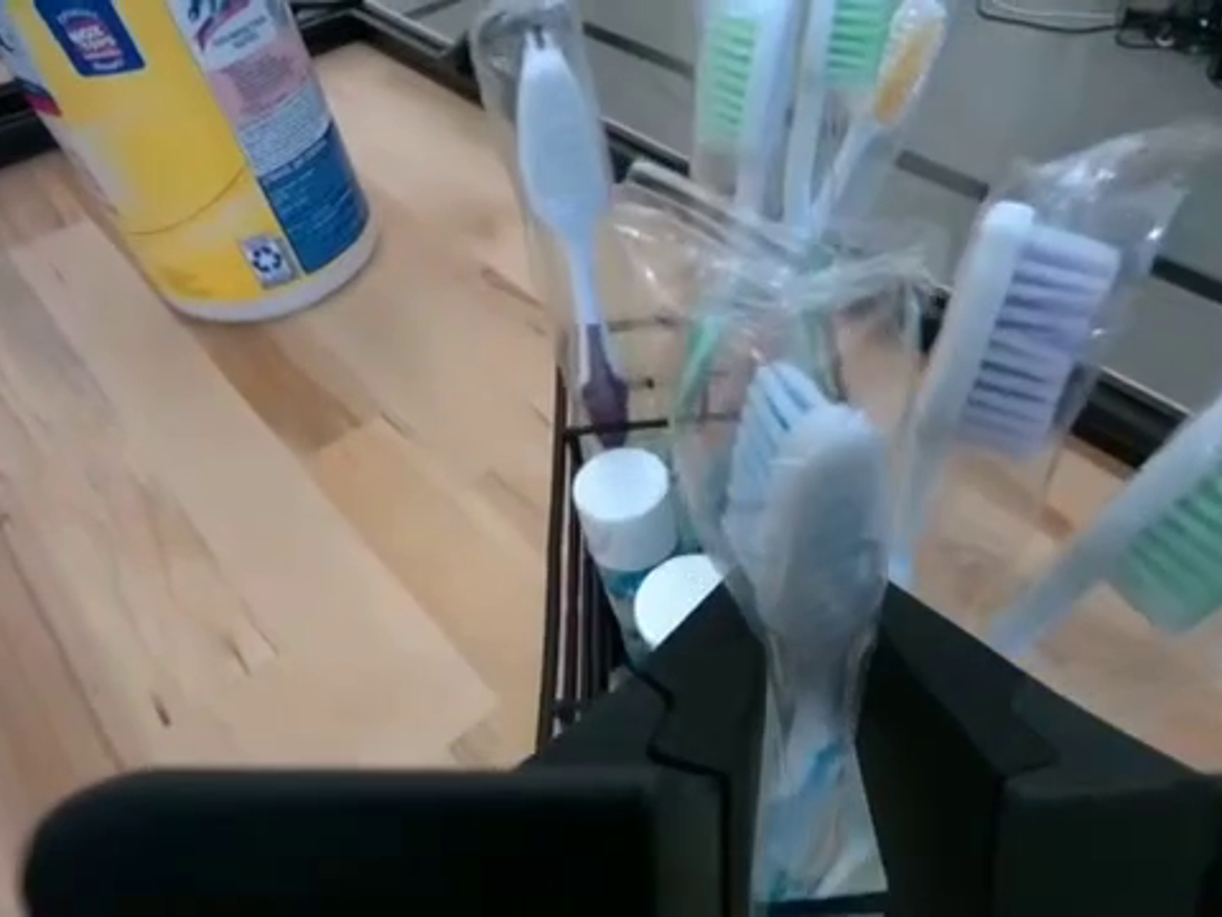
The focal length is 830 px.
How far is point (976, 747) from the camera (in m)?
0.062
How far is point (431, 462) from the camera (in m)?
0.337
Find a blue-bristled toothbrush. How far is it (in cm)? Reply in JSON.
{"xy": [1034, 284], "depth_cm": 9.0}
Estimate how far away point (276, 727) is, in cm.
26.5
